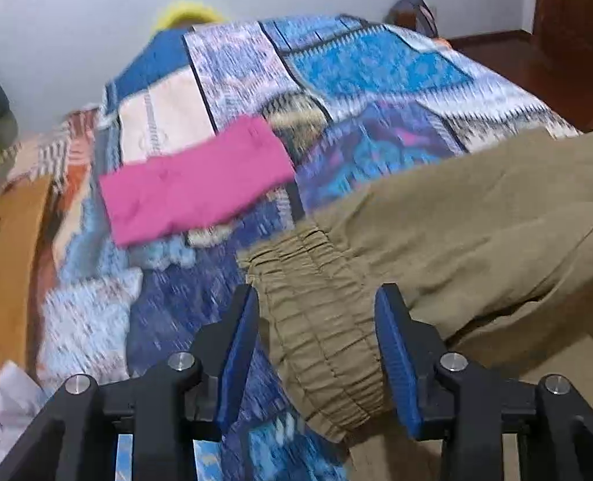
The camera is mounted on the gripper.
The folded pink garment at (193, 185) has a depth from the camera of 46.7 cm.
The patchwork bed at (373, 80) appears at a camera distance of 50.4 cm.
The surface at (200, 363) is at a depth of 8.0 cm.
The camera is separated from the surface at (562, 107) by 127.6 cm.
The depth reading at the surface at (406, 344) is 8.5 cm.
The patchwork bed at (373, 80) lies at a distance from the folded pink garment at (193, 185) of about 31.4 cm.
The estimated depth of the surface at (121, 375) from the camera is 28.2 cm.
